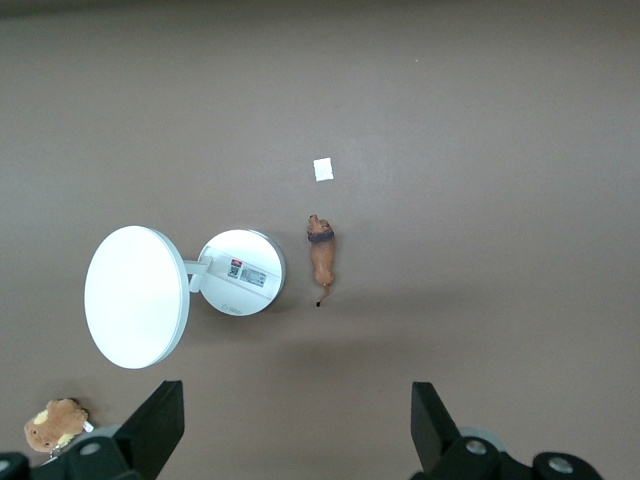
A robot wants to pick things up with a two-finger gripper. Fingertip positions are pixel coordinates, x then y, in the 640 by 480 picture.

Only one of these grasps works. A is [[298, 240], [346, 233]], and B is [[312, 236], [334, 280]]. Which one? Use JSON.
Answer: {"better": "A", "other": "finger_hits_object"}

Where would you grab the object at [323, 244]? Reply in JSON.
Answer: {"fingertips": [[304, 258], [343, 254]]}

